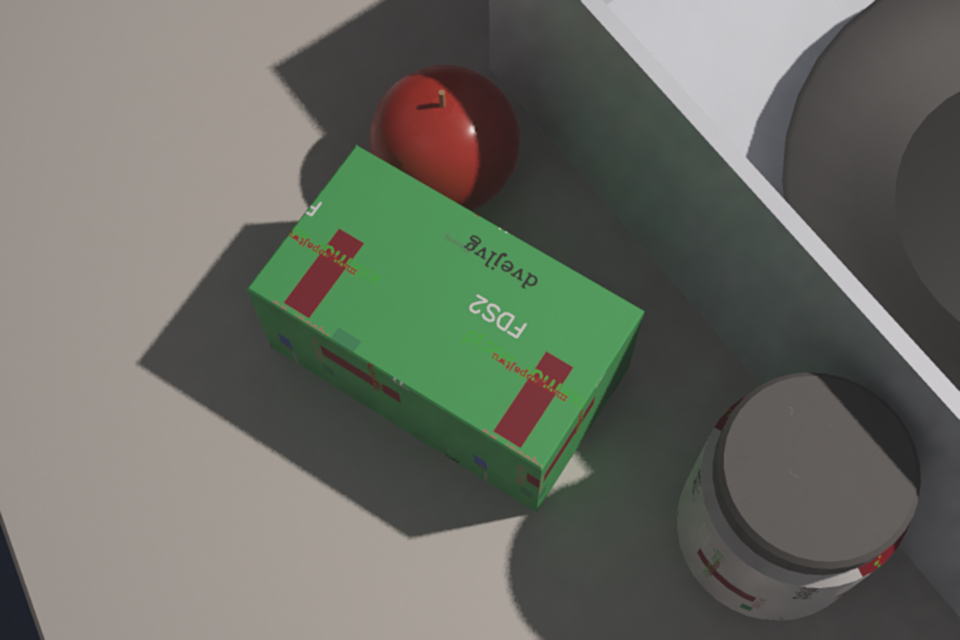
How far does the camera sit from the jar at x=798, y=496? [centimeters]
46.4 cm
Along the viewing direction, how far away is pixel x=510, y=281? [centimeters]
52.5 cm
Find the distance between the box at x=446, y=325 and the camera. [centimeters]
51.9 cm
